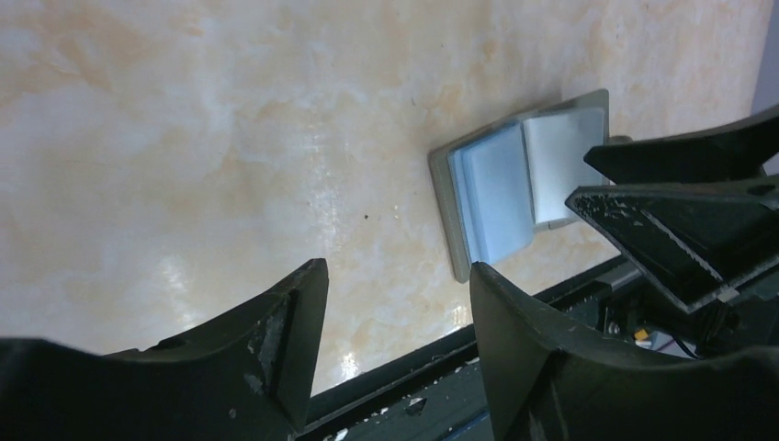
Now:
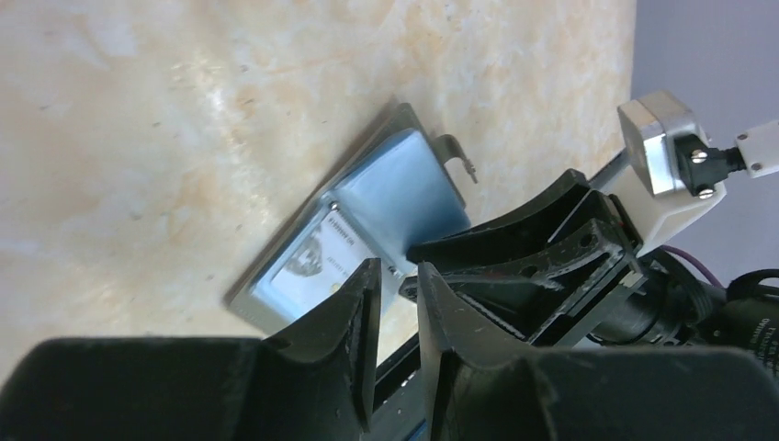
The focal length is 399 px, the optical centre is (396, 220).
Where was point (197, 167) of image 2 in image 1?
[452, 84]
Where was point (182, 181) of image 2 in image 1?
[442, 90]
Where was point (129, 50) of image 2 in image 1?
out of view
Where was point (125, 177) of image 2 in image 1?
[417, 74]
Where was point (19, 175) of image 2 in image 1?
[374, 50]
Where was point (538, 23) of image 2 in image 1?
[678, 62]
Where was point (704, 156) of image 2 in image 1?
out of view
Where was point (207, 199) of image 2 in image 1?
[450, 109]
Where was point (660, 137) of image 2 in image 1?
out of view
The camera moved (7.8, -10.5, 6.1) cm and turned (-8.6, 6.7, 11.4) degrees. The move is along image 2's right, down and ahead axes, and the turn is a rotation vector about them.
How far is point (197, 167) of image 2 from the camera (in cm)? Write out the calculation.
Match in image 1: (452, 84)
Lens distortion: small
With the camera's turn undone = (452, 84) rotated by (8.6, -6.7, -11.4) degrees = (372, 10)
Disparity in x = 372 - 197 = 175 px
Pixels from centre = 372 - 396 = -24 px
Depth = (focal length · move right - pixels from centre · move ahead) / disparity = (399 · 7.8 - (-24) · 6.1) / 175 = (3112.2 - (-146.4)) / 175 = 3258.6 / 175 = 18.6 cm
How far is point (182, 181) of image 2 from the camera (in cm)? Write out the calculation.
Match in image 1: (442, 90)
Lens distortion: small
With the camera's turn undone = (442, 90) rotated by (8.6, -6.7, -11.4) degrees = (362, 18)
Disparity in x = 362 - 182 = 180 px
Pixels from centre = 362 - 396 = -34 px
Depth = (focal length · move right - pixels from centre · move ahead) / disparity = (399 · 7.8 - (-34) · 6.1) / 180 = (3112.2 - (-207.4)) / 180 = 3319.6 / 180 = 18.4 cm
